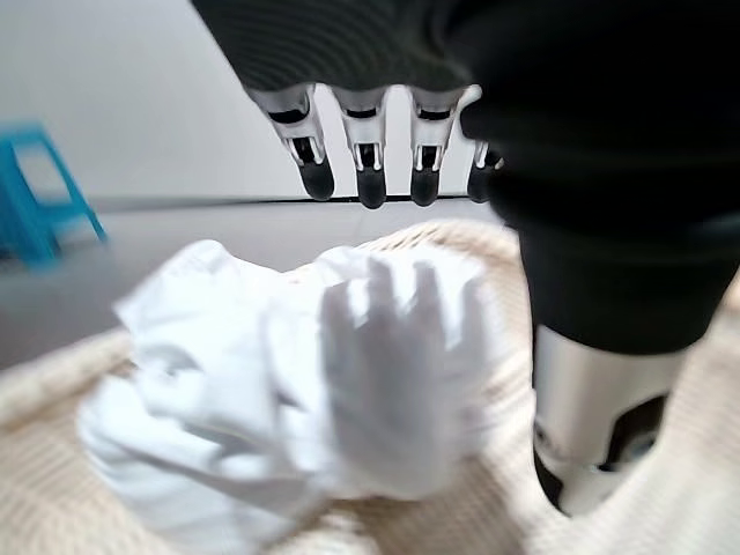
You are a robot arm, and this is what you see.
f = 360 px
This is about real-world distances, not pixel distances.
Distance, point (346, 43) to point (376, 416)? 14.0 centimetres
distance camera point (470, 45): 5.0 centimetres
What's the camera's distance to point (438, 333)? 17.7 centimetres
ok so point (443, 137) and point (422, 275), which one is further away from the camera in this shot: point (422, 275)
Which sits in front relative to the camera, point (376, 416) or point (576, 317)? point (576, 317)
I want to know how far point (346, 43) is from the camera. 6.7 centimetres
